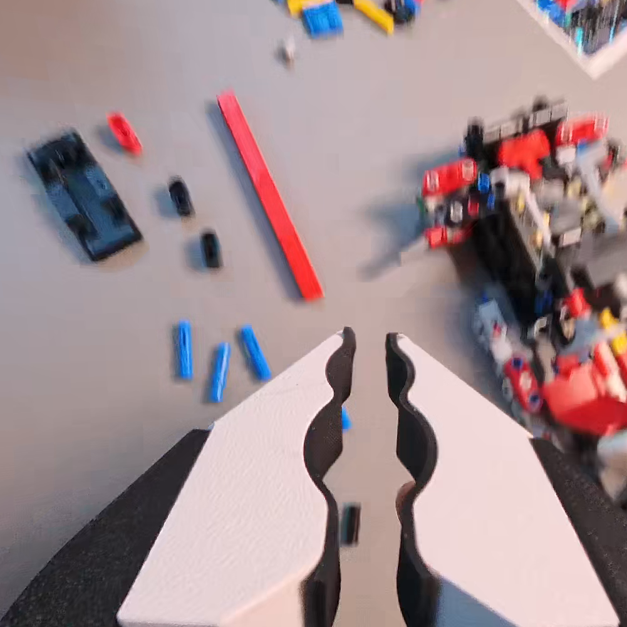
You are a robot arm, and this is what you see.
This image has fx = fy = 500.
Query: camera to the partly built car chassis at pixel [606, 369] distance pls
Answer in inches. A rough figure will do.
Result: 8
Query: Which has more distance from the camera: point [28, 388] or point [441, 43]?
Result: point [441, 43]
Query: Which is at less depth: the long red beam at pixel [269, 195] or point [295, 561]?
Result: point [295, 561]
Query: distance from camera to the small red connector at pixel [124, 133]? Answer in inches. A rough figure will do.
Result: 10
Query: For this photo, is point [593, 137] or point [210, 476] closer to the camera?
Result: point [210, 476]
